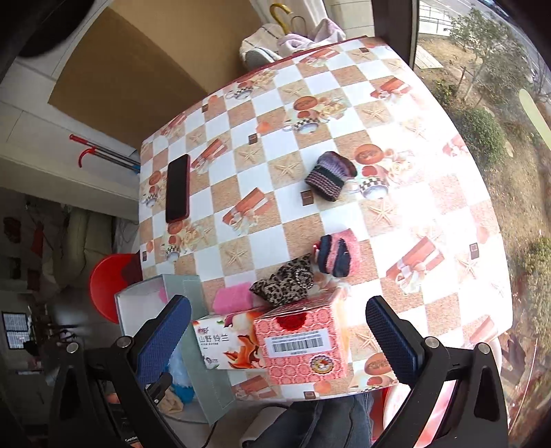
The scene depth at the point at (437, 208) is 27.0 centimeters.
Of the point at (166, 206) and the pink carton at (303, 341), the one nearer the lens is the pink carton at (303, 341).
From the viewpoint of this photo, the point at (136, 129) is 73.0 centimeters away.
Given the point at (302, 329) and the point at (243, 286), the farther one from the lens is the point at (243, 286).
The Euclidean distance from the pink carton at (303, 341) to the point at (302, 329) measures 1.2 centimeters.
